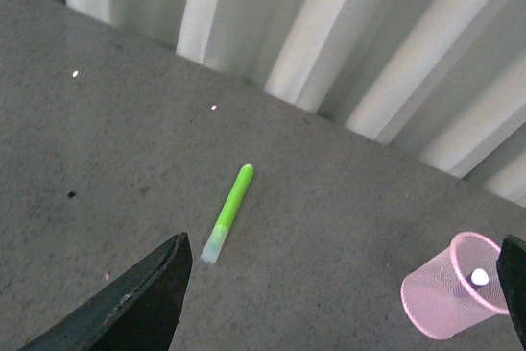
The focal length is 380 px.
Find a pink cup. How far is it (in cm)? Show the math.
Location: (444, 303)
Edges: (441, 253), (470, 325)
Span in pixels = √((470 − 441)² + (325 − 253)²) = 78 px
True span ≈ 7.5 cm
Depth = focal length × true span ÷ span in pixels = 380 × 7.5 ÷ 78 = 36.5 cm
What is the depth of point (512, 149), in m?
0.659
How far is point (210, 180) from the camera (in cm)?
42.9
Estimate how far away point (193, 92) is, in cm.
51.2
